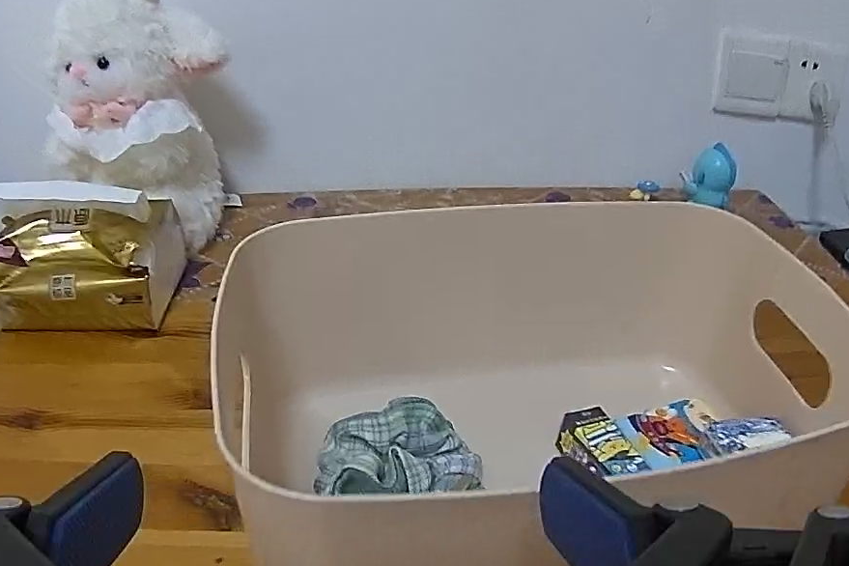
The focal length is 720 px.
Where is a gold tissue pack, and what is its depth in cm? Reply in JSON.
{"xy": [78, 267], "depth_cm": 49.6}
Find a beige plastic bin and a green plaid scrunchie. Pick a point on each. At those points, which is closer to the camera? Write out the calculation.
Beige plastic bin: pixel (547, 233), depth ~ 40.3 cm
Green plaid scrunchie: pixel (397, 460), depth ~ 34.1 cm
Depths: 34.1 < 40.3
Closer to the camera: green plaid scrunchie
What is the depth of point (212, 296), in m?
0.552
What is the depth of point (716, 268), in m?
0.400
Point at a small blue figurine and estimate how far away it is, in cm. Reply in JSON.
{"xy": [711, 172], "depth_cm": 63.5}
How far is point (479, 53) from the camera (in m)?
0.648
